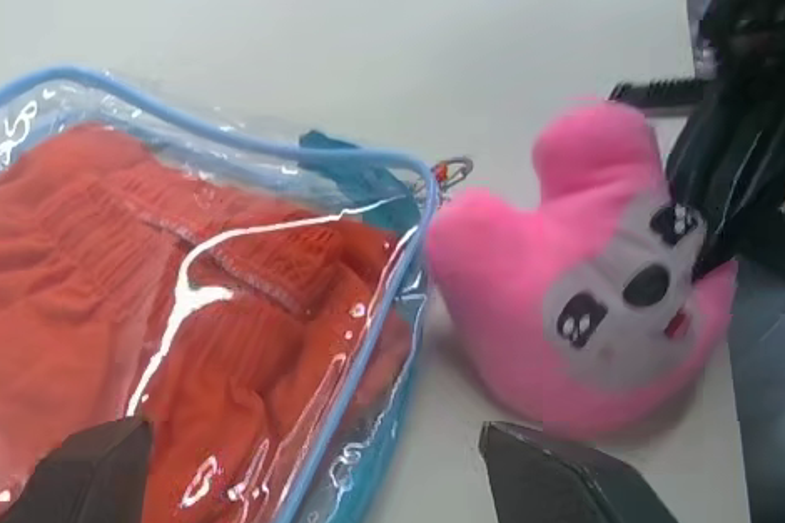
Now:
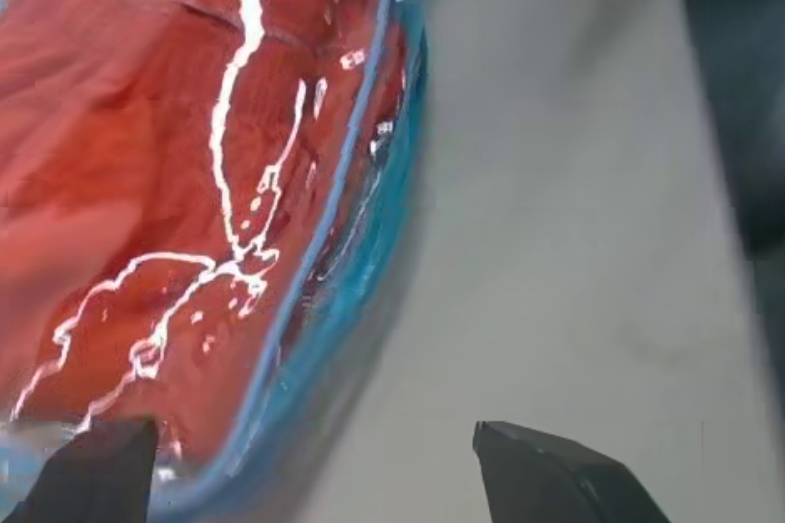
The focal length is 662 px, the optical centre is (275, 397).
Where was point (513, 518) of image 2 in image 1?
on the gripper
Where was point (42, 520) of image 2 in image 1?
on the gripper
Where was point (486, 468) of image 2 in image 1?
on the gripper
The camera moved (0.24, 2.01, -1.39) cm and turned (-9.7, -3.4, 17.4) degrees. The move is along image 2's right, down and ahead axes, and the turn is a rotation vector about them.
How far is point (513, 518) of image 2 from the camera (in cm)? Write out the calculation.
Match in image 1: it moves with the camera, so can't triangulate
Depth ≈ 9.0 cm
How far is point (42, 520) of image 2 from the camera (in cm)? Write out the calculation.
Match in image 1: it moves with the camera, so can't triangulate
Depth ≈ 6.8 cm
